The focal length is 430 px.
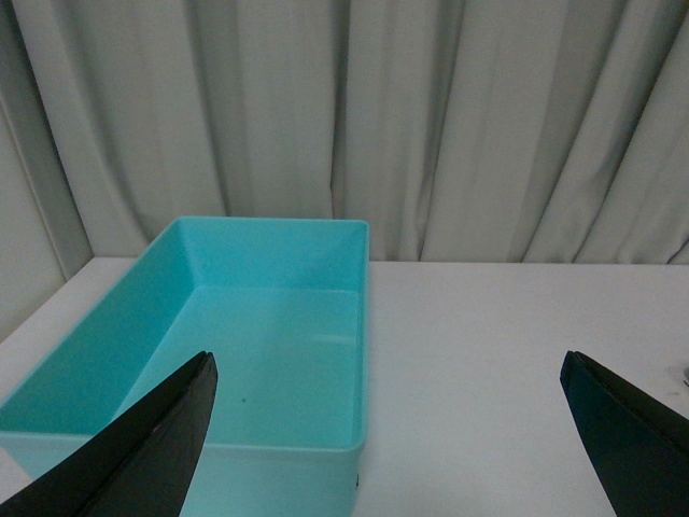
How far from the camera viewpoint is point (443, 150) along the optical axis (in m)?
0.528

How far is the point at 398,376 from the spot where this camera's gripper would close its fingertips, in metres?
0.360

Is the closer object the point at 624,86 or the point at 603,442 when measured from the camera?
the point at 603,442

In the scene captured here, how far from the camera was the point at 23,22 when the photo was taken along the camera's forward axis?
466 millimetres

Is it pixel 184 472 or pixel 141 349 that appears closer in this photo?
pixel 184 472

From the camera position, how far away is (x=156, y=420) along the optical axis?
75mm

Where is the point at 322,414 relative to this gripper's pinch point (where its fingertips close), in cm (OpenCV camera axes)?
(-2.9, 11.8, 29.9)

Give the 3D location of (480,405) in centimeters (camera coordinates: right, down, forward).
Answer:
(13.2, 13.6, 41.5)

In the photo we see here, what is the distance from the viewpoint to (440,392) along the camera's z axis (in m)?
0.427

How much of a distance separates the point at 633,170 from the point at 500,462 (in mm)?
408

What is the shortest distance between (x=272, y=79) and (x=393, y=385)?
364 millimetres

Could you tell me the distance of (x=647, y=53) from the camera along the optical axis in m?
0.484

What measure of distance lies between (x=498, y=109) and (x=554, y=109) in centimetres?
7.7

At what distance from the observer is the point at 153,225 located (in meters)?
0.600

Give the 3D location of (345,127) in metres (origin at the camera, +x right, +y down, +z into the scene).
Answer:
(0.001, -0.167, 0.524)

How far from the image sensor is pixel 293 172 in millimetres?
547

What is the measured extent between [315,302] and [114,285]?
0.241 meters

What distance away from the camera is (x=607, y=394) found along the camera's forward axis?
0.278 feet

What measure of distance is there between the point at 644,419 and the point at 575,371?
2.0cm

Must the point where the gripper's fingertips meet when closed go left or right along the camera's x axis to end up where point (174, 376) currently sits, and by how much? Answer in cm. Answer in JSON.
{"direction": "left", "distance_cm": 4.4}

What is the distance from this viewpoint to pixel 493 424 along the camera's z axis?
396mm

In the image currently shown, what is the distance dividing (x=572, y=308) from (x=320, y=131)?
1.328 ft

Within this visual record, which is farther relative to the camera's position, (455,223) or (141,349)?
(455,223)

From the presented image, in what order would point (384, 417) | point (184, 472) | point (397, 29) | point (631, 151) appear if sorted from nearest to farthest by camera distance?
1. point (184, 472)
2. point (384, 417)
3. point (397, 29)
4. point (631, 151)

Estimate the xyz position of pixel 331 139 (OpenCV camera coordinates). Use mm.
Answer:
(-16, -153, 524)

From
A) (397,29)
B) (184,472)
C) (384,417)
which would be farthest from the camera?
(397,29)

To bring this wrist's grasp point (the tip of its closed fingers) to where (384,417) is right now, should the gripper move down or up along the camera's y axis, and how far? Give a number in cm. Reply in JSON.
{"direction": "down", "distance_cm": 12.1}
